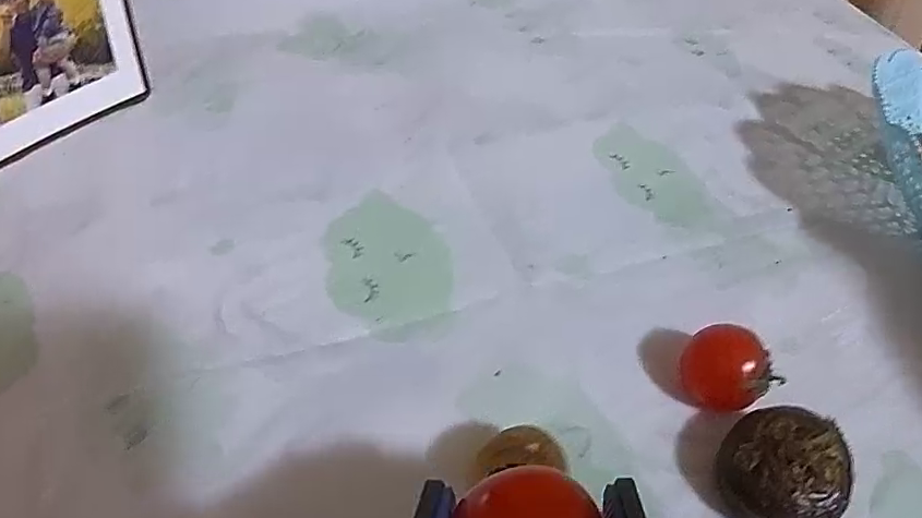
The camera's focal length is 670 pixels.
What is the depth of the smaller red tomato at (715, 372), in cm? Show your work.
True span ≈ 3.0 cm
Edges: (676, 387), (768, 352)
Span in the image = √((768 - 676)² + (387 - 352)²) = 98 px
Distance = focal length × true span / span in the image = 670 × 3.0 / 98 = 20.5 cm
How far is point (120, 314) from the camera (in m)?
0.194
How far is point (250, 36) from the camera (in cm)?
33.0
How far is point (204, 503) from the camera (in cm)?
15.8
